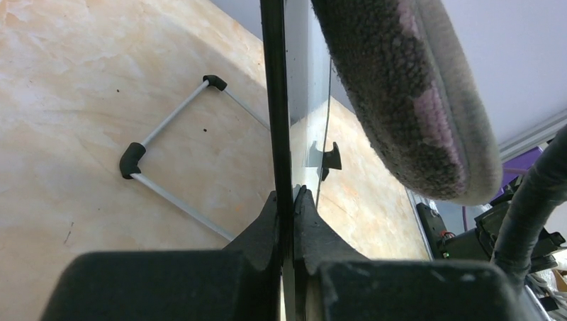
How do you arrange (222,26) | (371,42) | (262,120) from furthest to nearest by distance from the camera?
(222,26) > (262,120) > (371,42)

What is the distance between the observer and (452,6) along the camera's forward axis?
1.631 feet

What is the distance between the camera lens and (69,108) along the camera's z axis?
19.8cm

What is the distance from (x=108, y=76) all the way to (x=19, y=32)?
56 millimetres

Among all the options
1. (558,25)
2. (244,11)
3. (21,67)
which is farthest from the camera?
(558,25)

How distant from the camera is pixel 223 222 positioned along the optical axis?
23.4 cm

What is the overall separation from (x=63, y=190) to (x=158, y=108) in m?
0.101

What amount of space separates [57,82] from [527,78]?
0.766 metres

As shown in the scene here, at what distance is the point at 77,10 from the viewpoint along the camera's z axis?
24.8 cm

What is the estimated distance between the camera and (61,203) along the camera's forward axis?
16.6 cm

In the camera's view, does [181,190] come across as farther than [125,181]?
Yes

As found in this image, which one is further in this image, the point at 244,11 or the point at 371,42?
the point at 244,11

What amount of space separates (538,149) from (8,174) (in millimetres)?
930

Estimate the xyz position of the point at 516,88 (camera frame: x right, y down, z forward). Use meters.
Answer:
(0.484, -0.150, 0.618)

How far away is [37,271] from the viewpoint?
0.476ft

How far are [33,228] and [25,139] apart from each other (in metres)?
0.053

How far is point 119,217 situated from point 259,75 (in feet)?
0.884

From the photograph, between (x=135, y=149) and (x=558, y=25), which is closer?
(x=135, y=149)

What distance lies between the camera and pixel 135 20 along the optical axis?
290mm

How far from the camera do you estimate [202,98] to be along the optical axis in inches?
11.59

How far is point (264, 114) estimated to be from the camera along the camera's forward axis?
1.159ft

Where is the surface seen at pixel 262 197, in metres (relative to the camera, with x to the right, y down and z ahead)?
(-0.019, 0.033, 0.277)

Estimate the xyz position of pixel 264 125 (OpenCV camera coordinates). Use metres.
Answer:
(-0.021, -0.039, 0.342)
